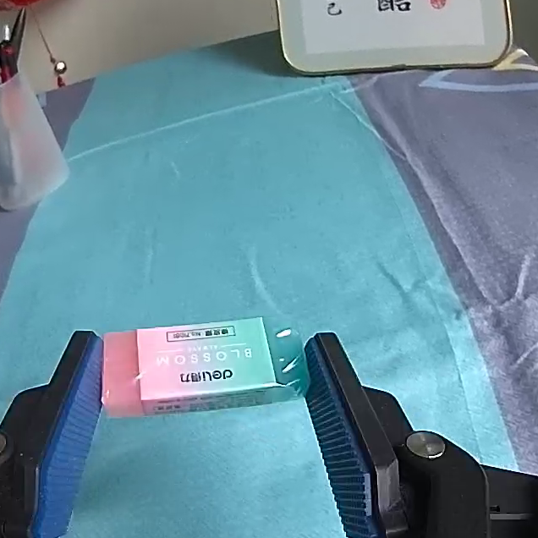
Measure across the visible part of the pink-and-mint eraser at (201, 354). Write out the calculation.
Real size: about 2.1 cm
Edges: (198, 323), (207, 410)
Apparent size = sqrt((207 - 198)^2 + (410 - 323)^2) = 87 px
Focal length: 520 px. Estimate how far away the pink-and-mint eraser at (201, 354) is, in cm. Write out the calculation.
Distance from the camera = focal length * real size / apparent size = 520 * 2.1 / 87 = 12.6 cm
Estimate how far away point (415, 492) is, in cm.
6.9
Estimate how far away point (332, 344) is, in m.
0.110
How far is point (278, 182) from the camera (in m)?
0.315
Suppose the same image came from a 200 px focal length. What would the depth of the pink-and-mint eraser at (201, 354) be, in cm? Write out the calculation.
Distance from the camera = focal length * real size / apparent size = 200 * 2.1 / 87 = 4.8 cm
